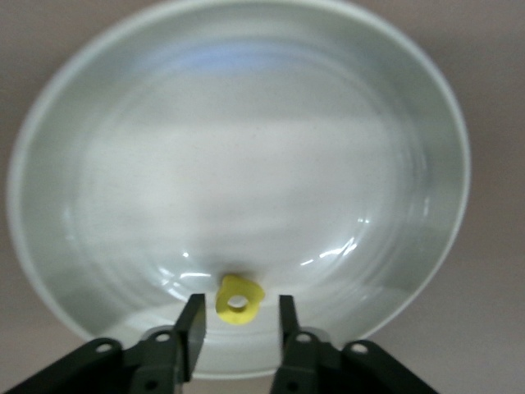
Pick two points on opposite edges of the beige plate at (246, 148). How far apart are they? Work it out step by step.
Physical size ~ 18.9 cm
Edges: (7, 189), (468, 189)
Size in pixels = 468 - 7 = 461 px
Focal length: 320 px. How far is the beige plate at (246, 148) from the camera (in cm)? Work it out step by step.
Distance = focal length * physical size / size in pixels = 320 * 18.9 / 461 = 13.1 cm
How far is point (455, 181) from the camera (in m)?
0.15
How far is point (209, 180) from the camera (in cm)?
14.8
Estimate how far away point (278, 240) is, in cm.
17.2
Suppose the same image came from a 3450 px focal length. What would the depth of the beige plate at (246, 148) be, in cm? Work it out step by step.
Distance = focal length * physical size / size in pixels = 3450 * 18.9 / 461 = 141.4 cm
